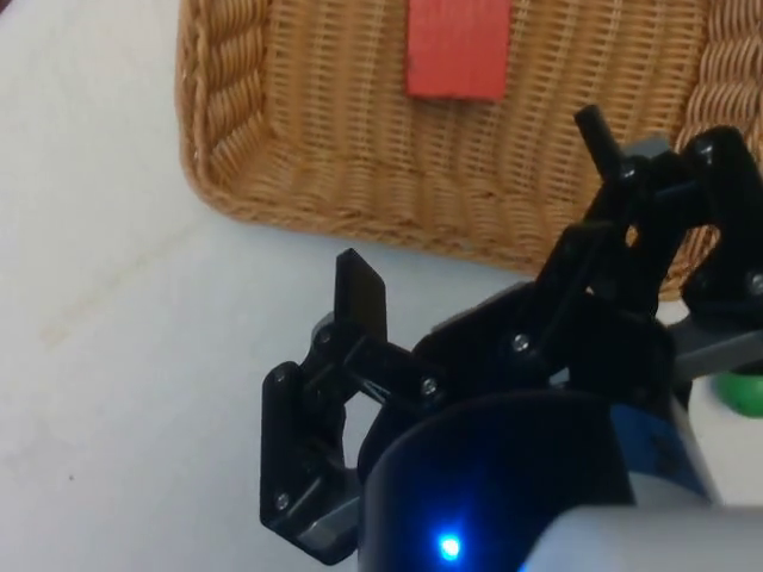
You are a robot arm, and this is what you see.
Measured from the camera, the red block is 34.6 cm away.
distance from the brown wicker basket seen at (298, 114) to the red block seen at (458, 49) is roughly 11.2 cm
